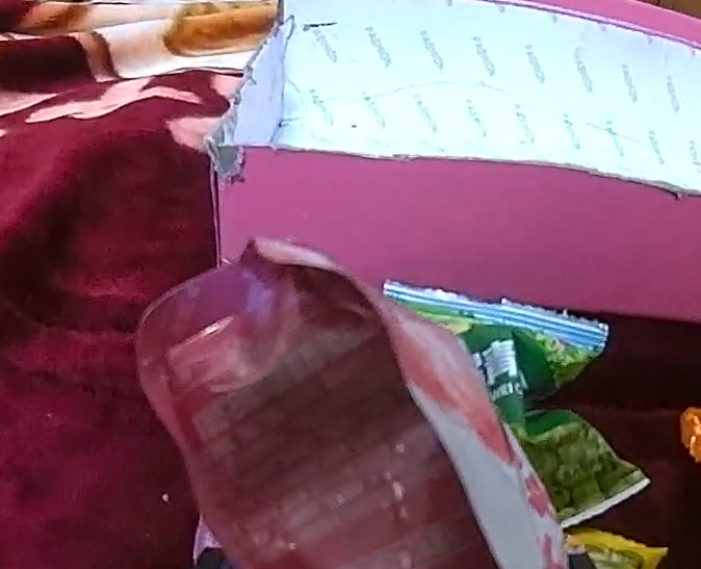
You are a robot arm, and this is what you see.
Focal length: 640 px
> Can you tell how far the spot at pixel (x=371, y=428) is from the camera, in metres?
Roughly 0.074 m from the viewpoint.
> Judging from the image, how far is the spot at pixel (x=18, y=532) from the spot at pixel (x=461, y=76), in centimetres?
That's roughly 28.5 cm.
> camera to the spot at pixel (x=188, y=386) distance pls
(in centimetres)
It's roughly 8.2 cm from the lens.
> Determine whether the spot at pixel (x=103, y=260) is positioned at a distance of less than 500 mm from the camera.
Yes.
